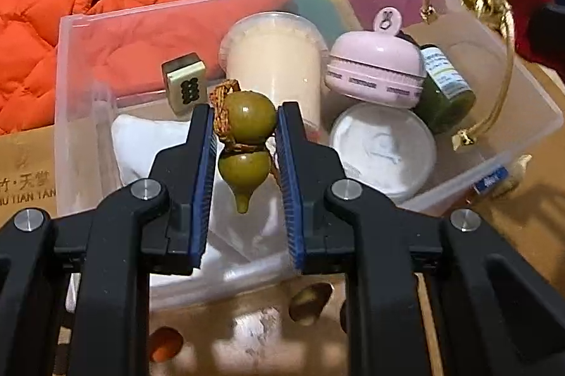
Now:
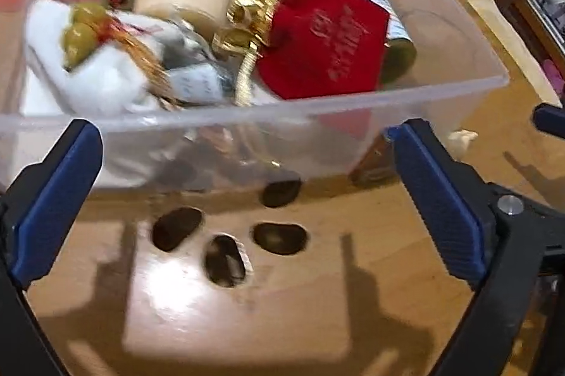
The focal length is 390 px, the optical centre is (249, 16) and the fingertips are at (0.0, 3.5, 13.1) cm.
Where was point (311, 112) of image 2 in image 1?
[436, 200]
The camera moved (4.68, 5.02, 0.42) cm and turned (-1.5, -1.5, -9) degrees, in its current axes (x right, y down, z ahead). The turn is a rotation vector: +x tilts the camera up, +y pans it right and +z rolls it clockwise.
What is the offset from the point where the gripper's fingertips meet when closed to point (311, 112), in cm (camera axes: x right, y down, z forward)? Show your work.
Match in image 1: (436, 200)
Lens distortion: too large to triangulate
Depth ≈ 12.9 cm
Right of the camera = (x - centre x) · depth / focal length = (311 - 249) · 12.9 / 390 = 2.1 cm
Down from the camera = (y - centre y) · depth / focal length = (112 - 16) · 12.9 / 390 = 3.2 cm
From the fingertips = (right, down, depth) - fingertips = (2.1, 3.2, 12.9) - (0.0, 3.5, 13.1) = (2.1, -0.3, -0.2) cm
Between the fingers? maybe
